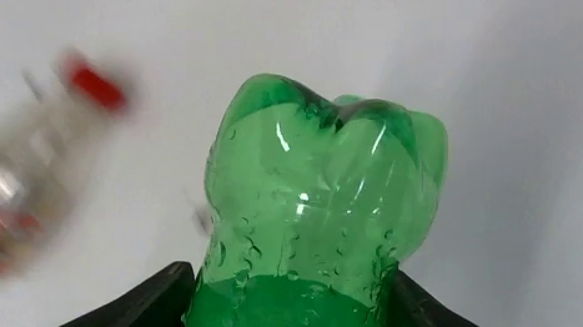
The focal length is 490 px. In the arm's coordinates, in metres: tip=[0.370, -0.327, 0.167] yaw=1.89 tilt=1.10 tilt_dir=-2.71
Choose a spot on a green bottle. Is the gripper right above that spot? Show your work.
Green bottle: pixel (323, 187)
Going straight down, the gripper lands at: (285, 279)
Gap right in the picture ≈ 0.019 m
Gap up in the picture ≈ 0.018 m
Picture right, in the arm's axes = (cos(yaw), sin(yaw)) = (cos(1.89), sin(1.89)) = (-0.314, 0.949)
Picture up, in the arm's axes = (-sin(yaw), cos(yaw)) = (-0.949, -0.314)
Move = gap right × picture right + gap up × picture up = 0.019 × (-0.314, 0.949) + 0.018 × (-0.949, -0.314) = (-0.023, 0.012) m
Goal = tip + move = (0.370, -0.327) + (-0.023, 0.012) = (0.347, -0.315) m
Distance to move = √((-0.023)² + 0.012²) = 0.026 m
Lined up (within 0.02 m)? 0.026 ≥ 0.02, so no
